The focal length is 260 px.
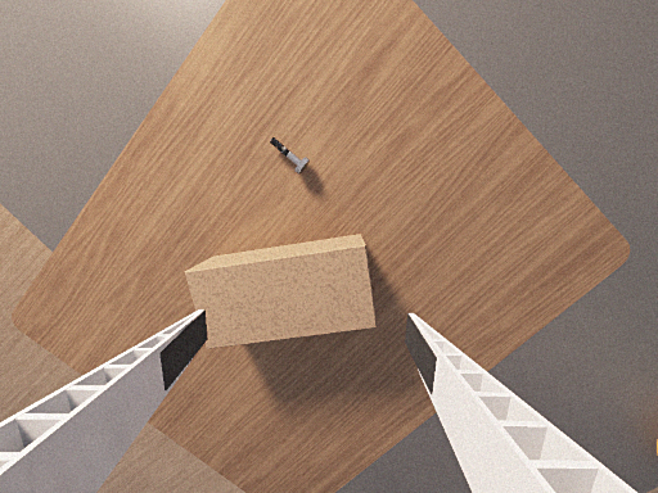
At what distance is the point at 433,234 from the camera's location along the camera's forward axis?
22.0cm

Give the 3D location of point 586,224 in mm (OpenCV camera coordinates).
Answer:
(214, -19, 214)

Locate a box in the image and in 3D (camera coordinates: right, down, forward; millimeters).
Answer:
(284, 292), at (-32, 33, 187)

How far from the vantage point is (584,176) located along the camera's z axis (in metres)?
0.206

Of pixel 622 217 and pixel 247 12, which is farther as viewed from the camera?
pixel 622 217

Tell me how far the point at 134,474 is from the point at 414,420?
1.644 meters

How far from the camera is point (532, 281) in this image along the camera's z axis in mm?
226

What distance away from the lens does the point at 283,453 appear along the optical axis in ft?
0.904

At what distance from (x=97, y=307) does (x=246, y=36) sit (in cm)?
27.3

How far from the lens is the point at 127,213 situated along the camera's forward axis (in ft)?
0.740

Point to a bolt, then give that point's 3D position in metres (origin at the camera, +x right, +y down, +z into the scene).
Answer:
(291, 155), at (-0.030, -0.071, 0.201)

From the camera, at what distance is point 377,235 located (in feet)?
0.728

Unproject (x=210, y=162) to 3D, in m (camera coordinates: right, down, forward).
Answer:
(-0.099, -0.070, 0.214)

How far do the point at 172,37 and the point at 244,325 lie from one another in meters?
0.225

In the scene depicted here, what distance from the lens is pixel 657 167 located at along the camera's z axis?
0.666 ft

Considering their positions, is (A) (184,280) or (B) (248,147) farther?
(A) (184,280)

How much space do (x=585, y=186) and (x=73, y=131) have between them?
0.420 metres

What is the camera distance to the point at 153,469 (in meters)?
1.200
